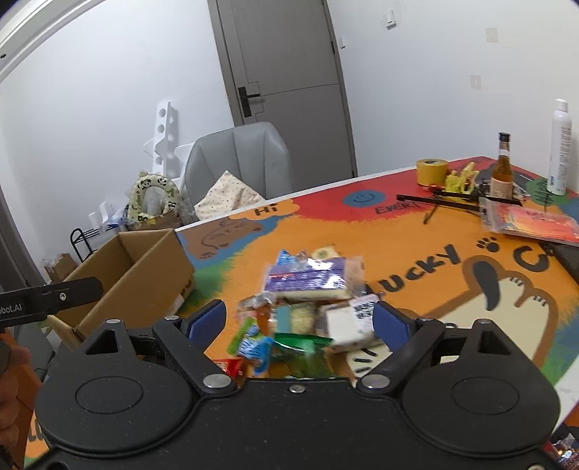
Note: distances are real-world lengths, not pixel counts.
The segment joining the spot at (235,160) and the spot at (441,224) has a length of 97 cm.
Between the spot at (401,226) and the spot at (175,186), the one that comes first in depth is the spot at (401,226).
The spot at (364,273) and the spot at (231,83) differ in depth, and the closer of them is the spot at (364,273).
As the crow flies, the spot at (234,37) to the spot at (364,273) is 200 cm.
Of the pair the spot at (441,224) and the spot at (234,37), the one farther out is the spot at (234,37).
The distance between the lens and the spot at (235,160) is 117 cm.
